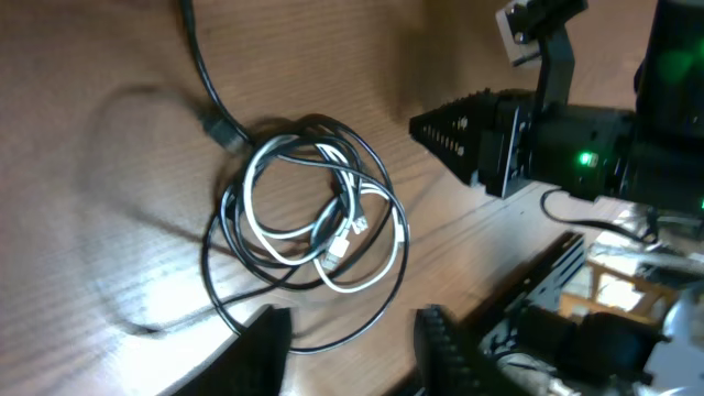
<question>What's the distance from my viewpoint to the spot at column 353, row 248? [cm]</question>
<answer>31.9</answer>
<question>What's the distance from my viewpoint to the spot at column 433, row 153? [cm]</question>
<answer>28.5</answer>
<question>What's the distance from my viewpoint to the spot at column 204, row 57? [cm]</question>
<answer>22.4</answer>
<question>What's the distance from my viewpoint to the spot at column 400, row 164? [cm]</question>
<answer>33.7</answer>
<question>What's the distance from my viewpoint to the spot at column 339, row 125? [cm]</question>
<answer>28.4</answer>
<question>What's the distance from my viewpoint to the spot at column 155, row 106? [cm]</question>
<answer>21.3</answer>
